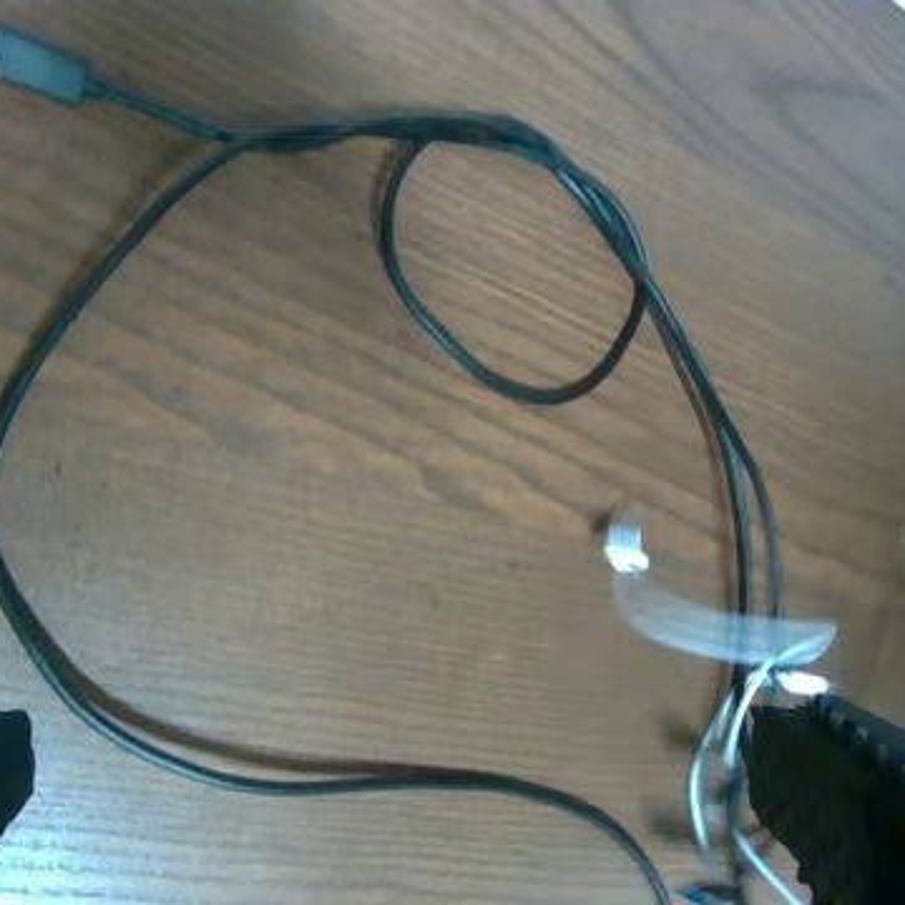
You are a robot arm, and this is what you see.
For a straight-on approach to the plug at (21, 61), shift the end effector 4 inches to the left and 3 inches up.
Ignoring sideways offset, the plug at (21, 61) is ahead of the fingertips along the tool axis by 8 inches.
